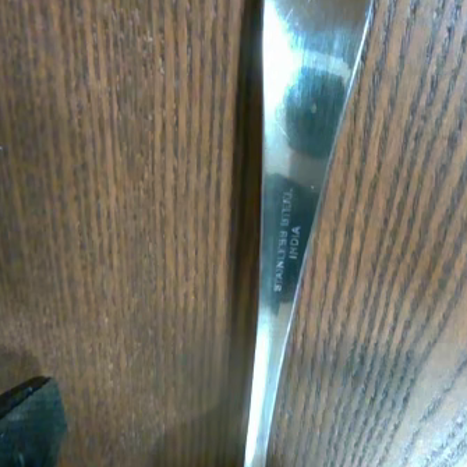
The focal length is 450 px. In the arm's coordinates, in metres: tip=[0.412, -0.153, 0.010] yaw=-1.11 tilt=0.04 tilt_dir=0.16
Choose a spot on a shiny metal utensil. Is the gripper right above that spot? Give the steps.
Shiny metal utensil: at (314, 16)
Going straight down, the gripper lands at: (270, 371)
Gap right in the picture ≈ 0.007 m
Gap up in the picture ≈ 0.073 m
Picture right, in the arm's axes = (cos(yaw), sin(yaw)) = (cos(-1.11), sin(-1.11)) = (0.445, -0.896)
Picture up, in the arm's axes = (-sin(yaw), cos(yaw)) = (0.896, 0.445)
Move = gap right × picture right + gap up × picture up = 0.007 × (0.445, -0.896) + 0.073 × (0.896, 0.445) = (0.069, 0.026) m
Goal = tip + move = (0.412, -0.153) + (0.069, 0.026) = (0.481, -0.127) m
Length of the move = √(0.069² + 0.026²) = 0.074 m
Lined up (within 0.02 m)? 0.074 ≥ 0.02, so no
